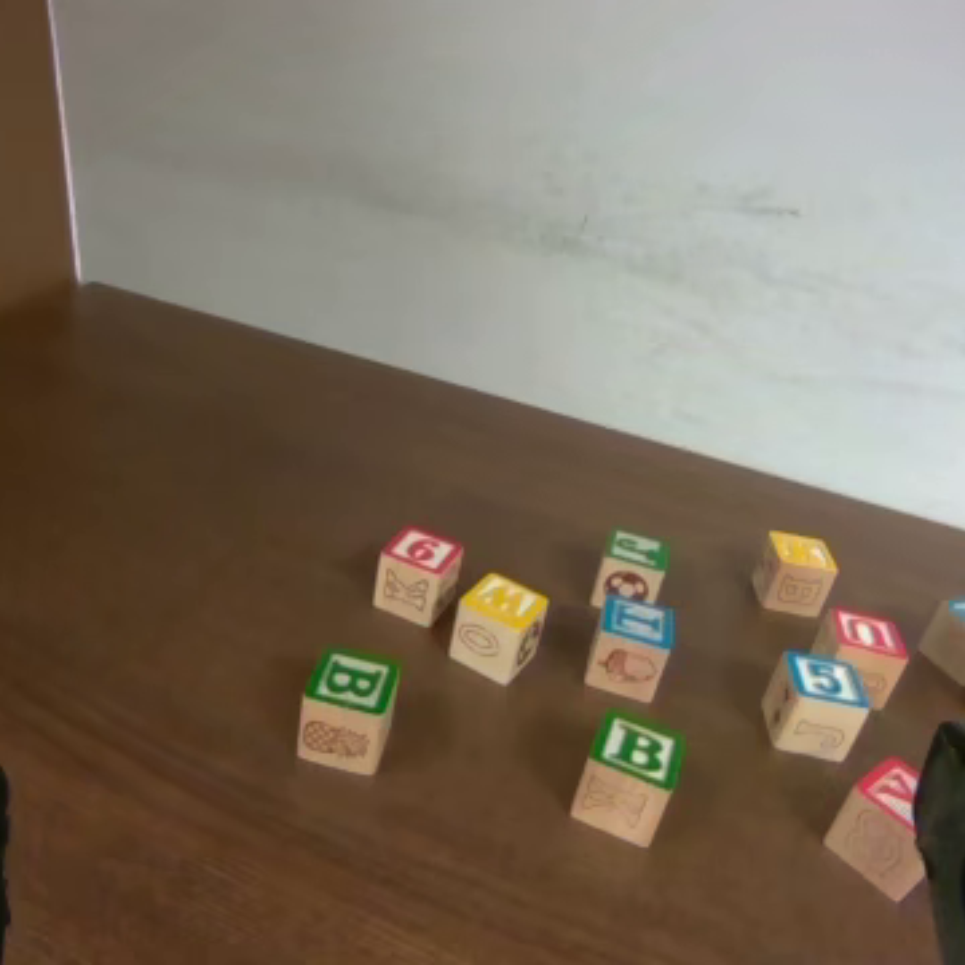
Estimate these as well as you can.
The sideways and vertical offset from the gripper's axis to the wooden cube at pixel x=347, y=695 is 0.032 m left and 0.132 m down.
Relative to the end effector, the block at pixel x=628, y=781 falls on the right.
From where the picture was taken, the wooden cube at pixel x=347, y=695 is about 0.310 m away.
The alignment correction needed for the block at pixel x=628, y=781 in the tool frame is 0.066 m right and 0.151 m down.
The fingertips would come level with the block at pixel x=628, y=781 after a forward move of 0.153 m.
